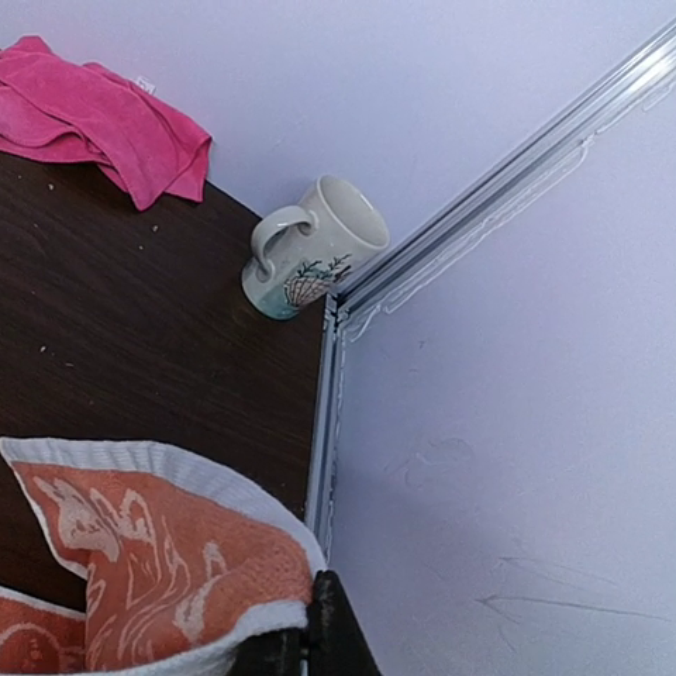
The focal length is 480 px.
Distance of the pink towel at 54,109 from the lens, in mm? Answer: 394 millimeters
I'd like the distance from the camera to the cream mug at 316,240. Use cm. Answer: 41.5 centimeters
